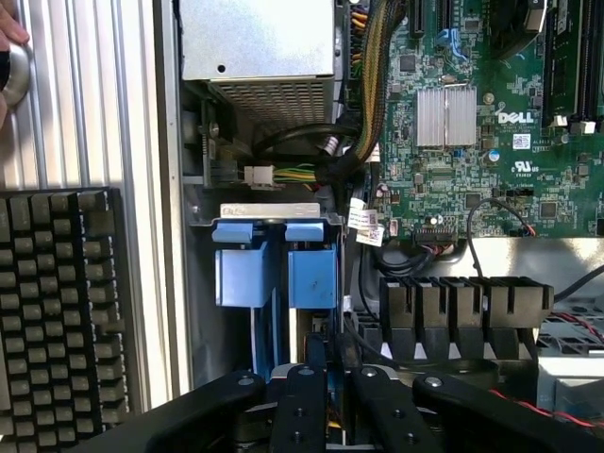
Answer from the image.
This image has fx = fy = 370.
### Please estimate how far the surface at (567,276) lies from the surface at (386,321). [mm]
182 mm

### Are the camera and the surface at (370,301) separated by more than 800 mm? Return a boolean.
false

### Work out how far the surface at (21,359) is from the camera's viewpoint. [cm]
32.2 cm

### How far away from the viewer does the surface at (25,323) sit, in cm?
31.8 cm

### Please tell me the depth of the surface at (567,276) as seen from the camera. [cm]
30.5 cm

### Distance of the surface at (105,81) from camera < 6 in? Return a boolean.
false

